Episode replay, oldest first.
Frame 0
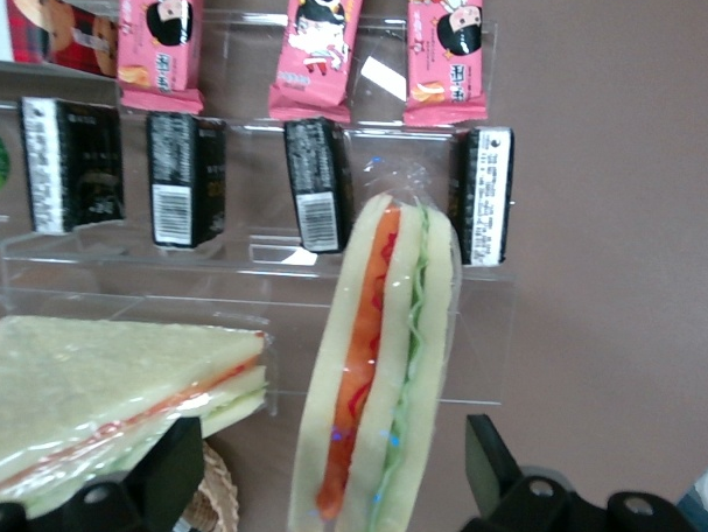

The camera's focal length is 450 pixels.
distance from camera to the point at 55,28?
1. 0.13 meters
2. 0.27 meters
2.
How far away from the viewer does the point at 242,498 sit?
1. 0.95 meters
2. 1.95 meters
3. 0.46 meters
3.
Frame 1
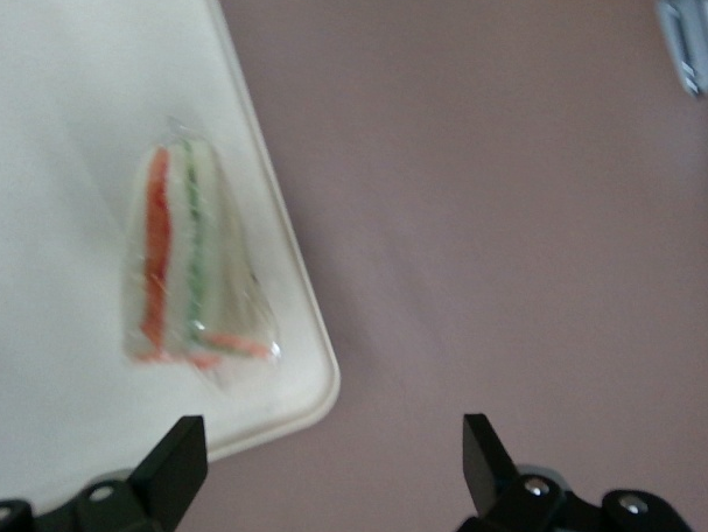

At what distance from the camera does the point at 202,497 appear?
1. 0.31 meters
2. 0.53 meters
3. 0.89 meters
1.
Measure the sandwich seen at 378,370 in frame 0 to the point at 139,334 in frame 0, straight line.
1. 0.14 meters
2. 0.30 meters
1.
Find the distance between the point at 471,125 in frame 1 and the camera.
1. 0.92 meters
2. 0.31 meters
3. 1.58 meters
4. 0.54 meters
2.
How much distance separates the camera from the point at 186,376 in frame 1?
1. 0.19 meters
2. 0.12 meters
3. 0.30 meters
3.
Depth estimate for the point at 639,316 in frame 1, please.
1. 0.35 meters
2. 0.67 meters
1.
